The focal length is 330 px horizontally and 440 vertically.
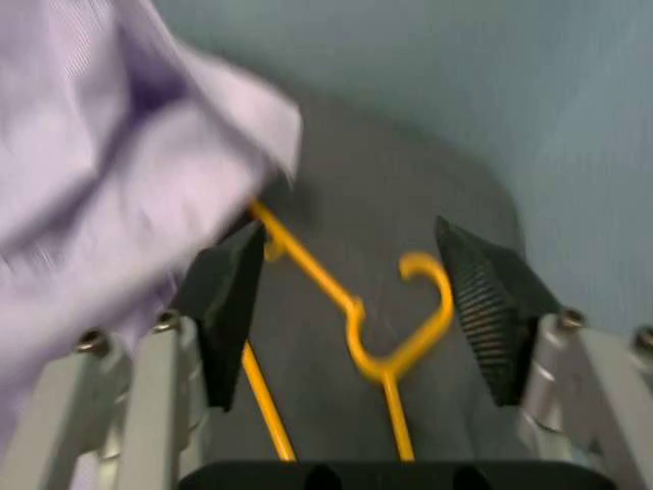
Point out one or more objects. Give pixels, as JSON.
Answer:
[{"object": "hanger", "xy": [391, 368]}]

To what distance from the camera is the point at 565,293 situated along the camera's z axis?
349 millimetres

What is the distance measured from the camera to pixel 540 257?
397 millimetres

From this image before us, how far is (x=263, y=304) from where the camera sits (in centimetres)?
31.3

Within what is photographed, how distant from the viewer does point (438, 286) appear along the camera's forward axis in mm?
360
